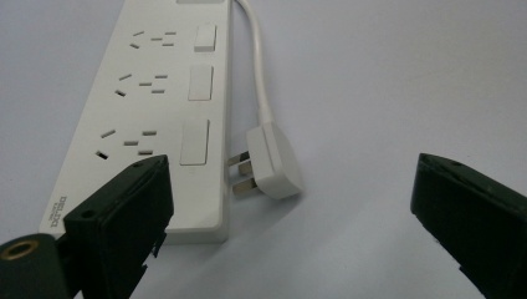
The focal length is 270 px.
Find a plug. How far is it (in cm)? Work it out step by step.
Pixel: (267, 161)
Edge pixels: (252, 128), (270, 195)
Size in pixels = sqrt((270 - 252)^2 + (195 - 128)^2) = 69 px
True size: about 3.7 cm
Distance from the camera = focal length * true size / size in pixels = 270 * 3.7 / 69 = 14.5 cm
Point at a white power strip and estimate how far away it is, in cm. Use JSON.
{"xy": [158, 107], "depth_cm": 16.2}
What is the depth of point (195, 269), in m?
0.140
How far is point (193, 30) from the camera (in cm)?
20.0
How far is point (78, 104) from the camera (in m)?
0.196
